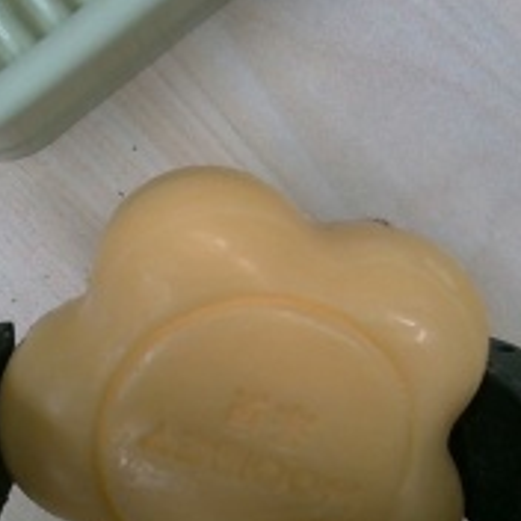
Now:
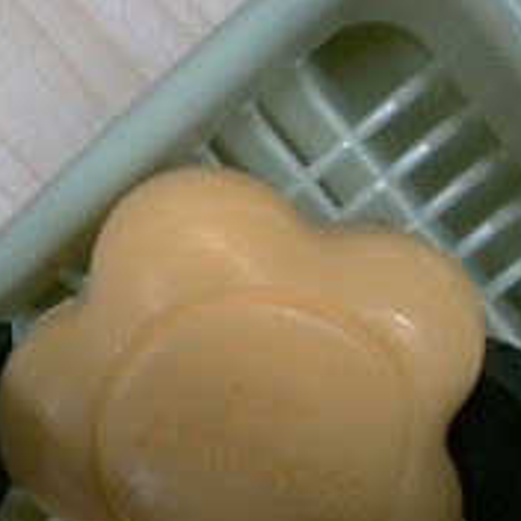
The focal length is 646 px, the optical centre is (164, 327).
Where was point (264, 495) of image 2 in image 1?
moved
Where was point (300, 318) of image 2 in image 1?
moved
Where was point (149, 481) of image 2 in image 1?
moved
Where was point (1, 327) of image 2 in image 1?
on the gripper
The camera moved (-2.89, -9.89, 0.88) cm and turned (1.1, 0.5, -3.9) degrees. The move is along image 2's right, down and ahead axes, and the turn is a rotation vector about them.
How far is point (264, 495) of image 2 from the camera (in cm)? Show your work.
Match in image 1: it moved, so can't triangulate
Depth by eye: about 7.4 cm
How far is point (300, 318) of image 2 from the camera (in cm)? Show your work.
Match in image 1: it moved, so can't triangulate
Depth by eye: about 7.1 cm
